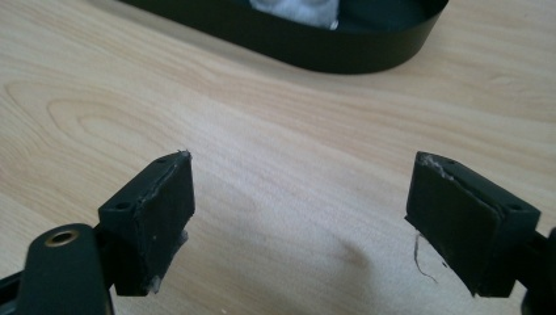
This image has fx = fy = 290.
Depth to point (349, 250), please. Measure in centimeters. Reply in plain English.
11.8 cm.
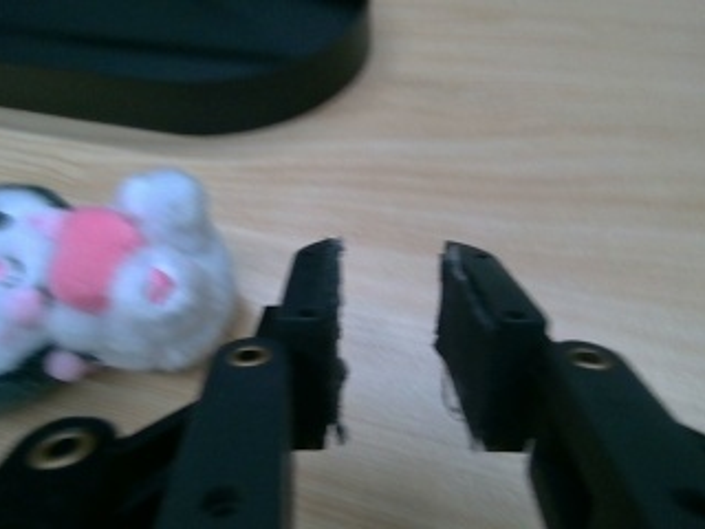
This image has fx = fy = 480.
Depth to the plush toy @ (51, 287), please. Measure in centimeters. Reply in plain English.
11.8 cm.
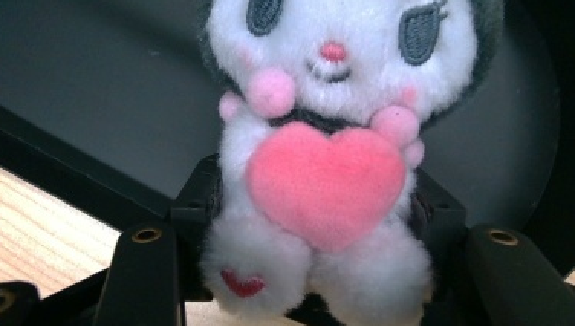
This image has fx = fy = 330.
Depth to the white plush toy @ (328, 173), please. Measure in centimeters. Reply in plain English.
6.8 cm.
